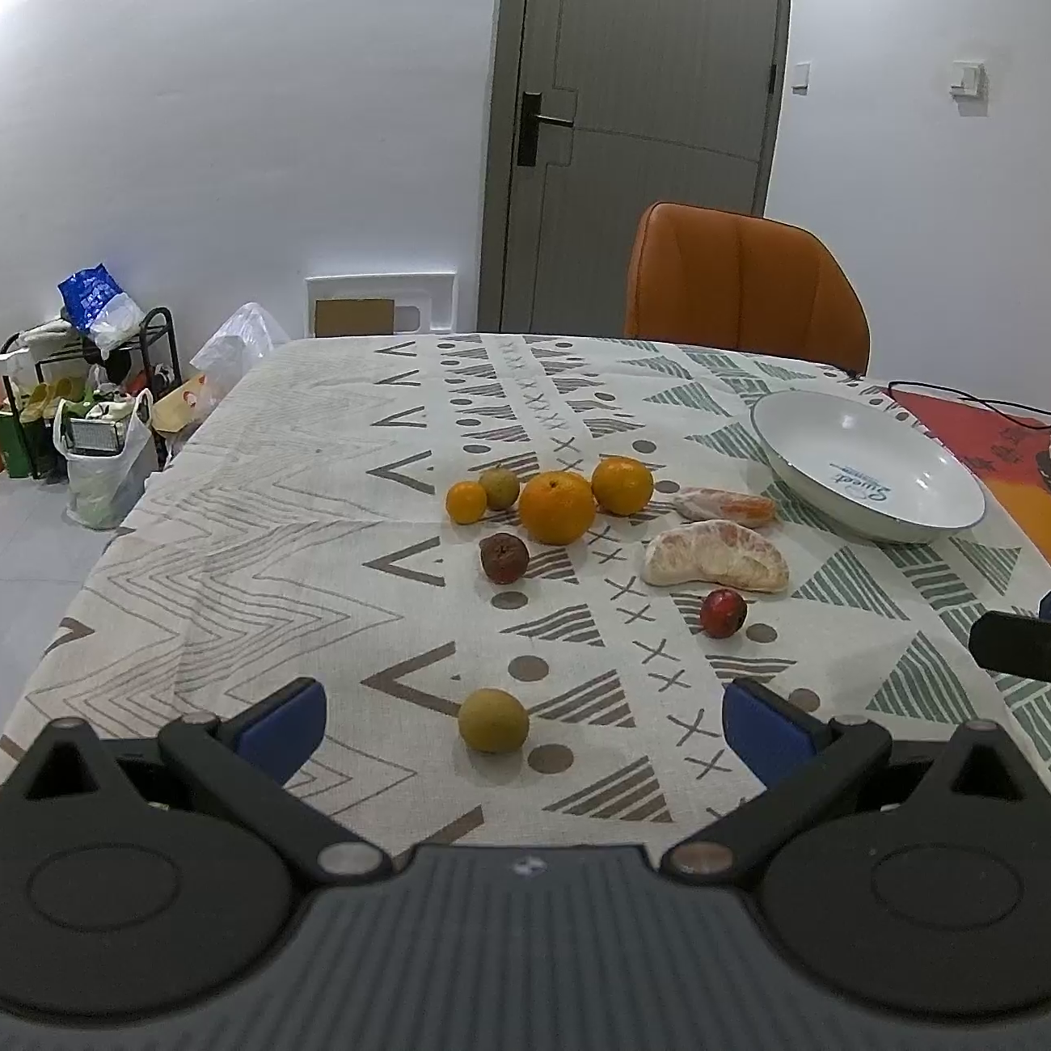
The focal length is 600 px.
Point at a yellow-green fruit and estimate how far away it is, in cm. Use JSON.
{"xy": [490, 720], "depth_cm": 22.1}
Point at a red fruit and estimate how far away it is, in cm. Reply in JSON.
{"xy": [723, 611], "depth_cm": 28.3}
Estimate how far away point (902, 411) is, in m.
0.542
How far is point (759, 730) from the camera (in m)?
0.115
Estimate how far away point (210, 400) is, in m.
1.524
